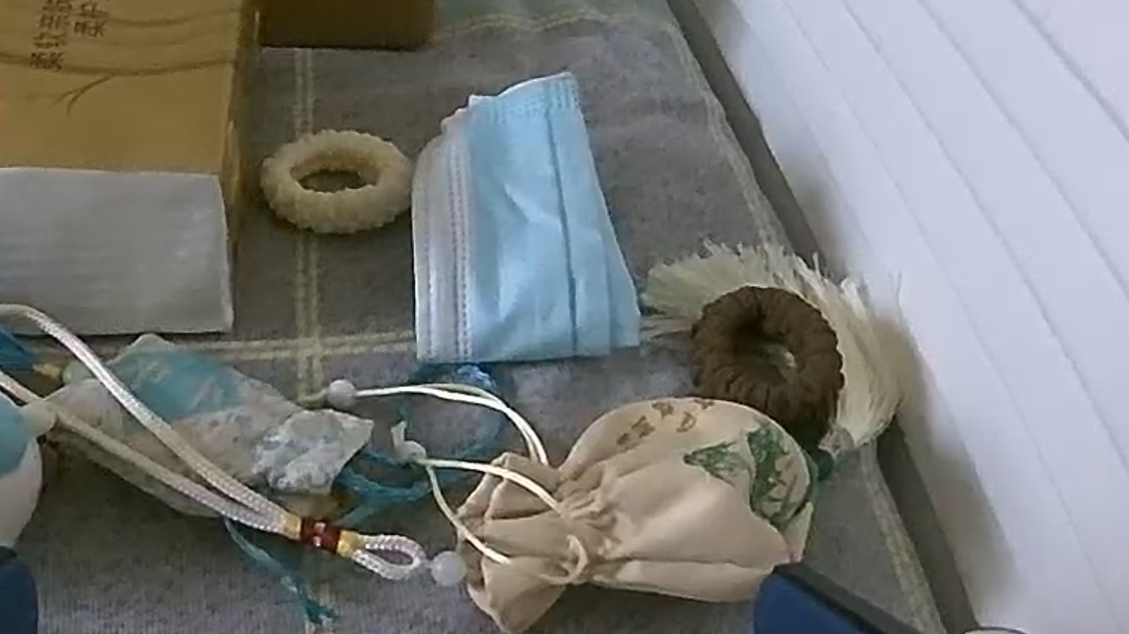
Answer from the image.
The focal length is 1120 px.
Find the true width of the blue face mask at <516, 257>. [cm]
Maybe 5.3 cm.

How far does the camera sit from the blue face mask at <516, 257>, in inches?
Roughly 11.9 in.

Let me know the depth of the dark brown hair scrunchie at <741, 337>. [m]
The camera is 0.305 m from the dark brown hair scrunchie at <741, 337>.

